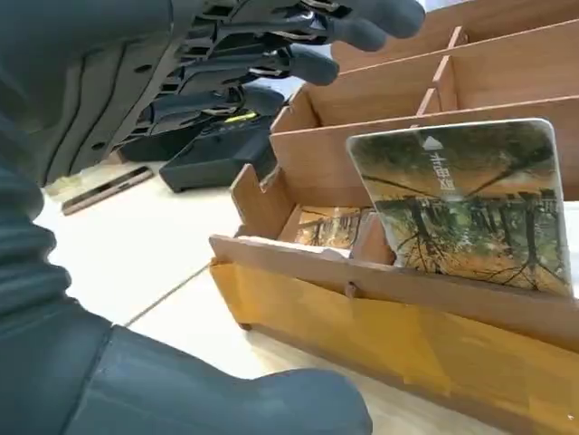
The depth of the spot at (464,352) is 5.3 in.
The distance between the lens and the card seen at (465,204) is 4.1 in.
A straight line from the wooden divider box seen at (449,358) to the card seen at (465,204) would be 2.7 in long.
The z-distance from the camera to the wooden divider box seen at (449,358) is 5.6 in.
